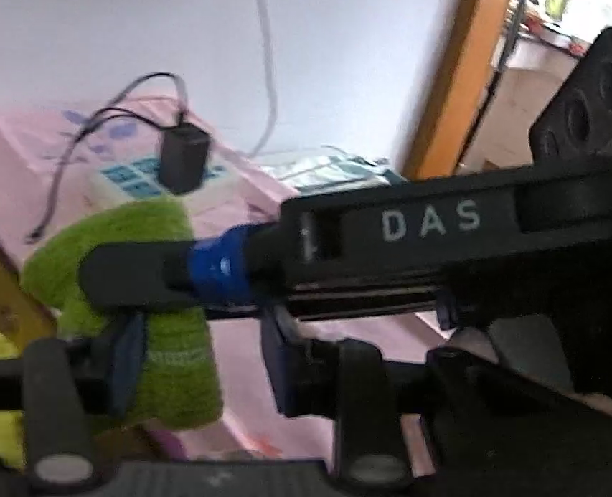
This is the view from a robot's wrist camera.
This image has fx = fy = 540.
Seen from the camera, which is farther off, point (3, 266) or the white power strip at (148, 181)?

white power strip at (148, 181)

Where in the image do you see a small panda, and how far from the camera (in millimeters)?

not in frame

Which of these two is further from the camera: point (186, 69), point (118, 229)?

point (186, 69)

